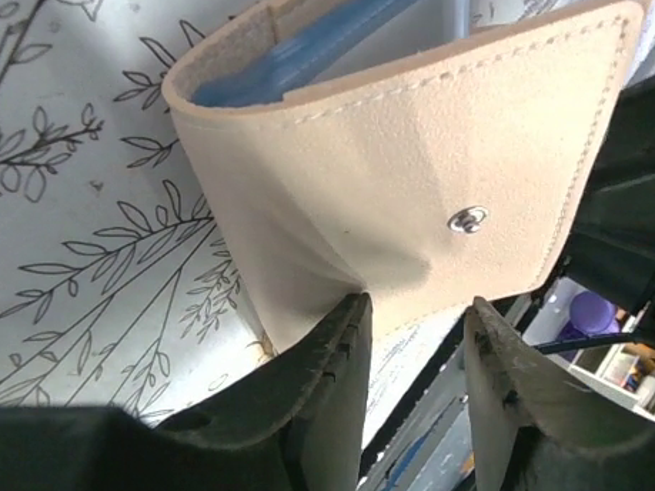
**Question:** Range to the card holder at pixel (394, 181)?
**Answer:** 0.108 m

